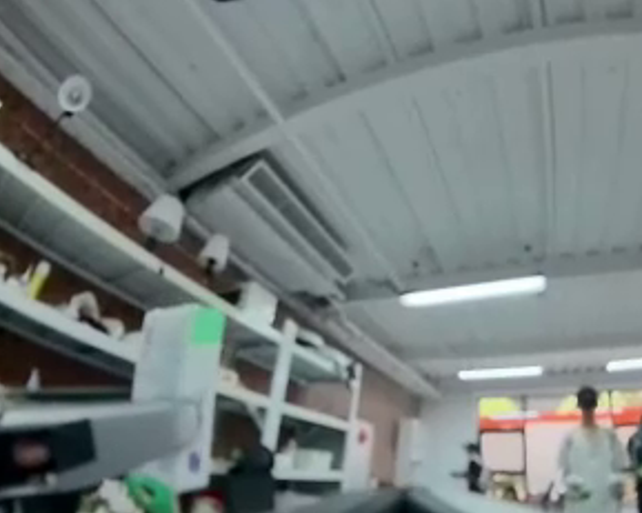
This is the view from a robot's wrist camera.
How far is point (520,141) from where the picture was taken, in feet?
5.9 ft.
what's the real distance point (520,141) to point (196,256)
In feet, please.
7.9 ft.
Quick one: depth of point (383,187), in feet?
8.0 ft.
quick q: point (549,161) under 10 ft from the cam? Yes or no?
Yes.
